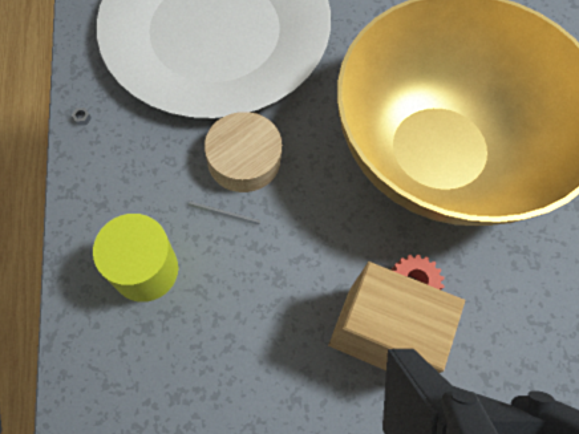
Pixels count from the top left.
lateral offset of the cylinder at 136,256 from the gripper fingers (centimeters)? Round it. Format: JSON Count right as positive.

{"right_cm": -5}

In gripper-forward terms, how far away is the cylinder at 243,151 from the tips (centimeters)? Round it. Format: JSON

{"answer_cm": 28}

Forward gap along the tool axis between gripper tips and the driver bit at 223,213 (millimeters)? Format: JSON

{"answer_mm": 276}

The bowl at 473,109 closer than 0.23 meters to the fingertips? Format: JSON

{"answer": false}

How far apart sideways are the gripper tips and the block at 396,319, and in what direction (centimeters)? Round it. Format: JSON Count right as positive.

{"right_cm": 11}

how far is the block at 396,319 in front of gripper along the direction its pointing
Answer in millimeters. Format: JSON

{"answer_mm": 166}

